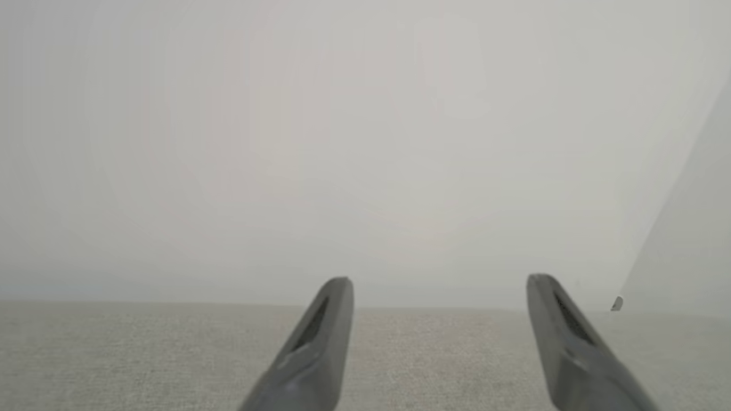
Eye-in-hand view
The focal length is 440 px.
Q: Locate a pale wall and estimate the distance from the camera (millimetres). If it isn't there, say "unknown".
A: x=320, y=92, 457 mm
